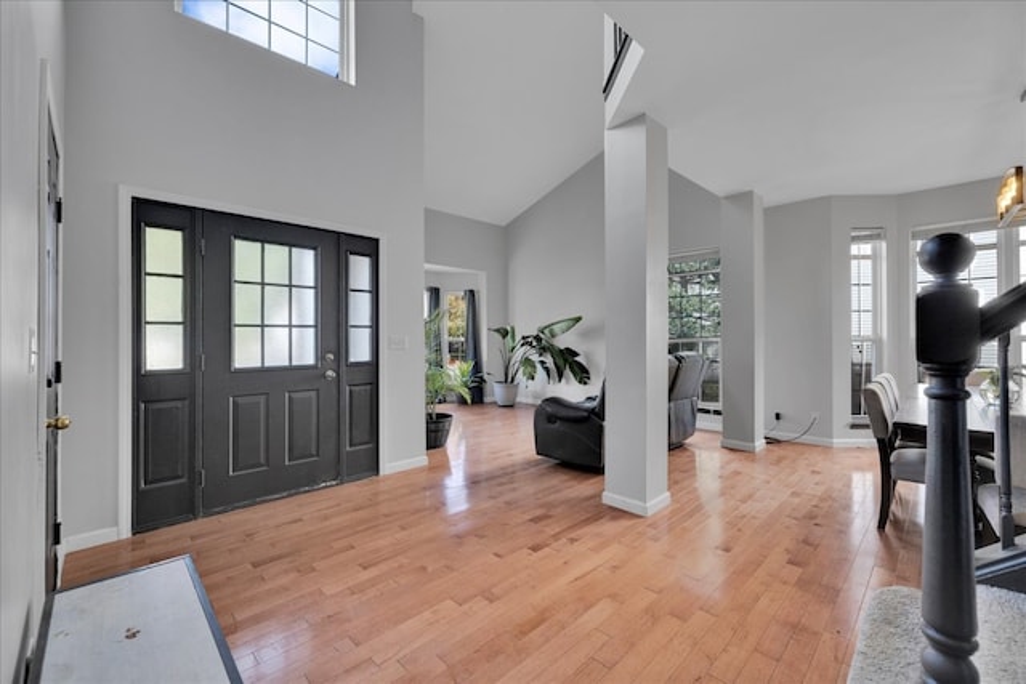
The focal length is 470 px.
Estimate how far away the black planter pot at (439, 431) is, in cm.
495.7
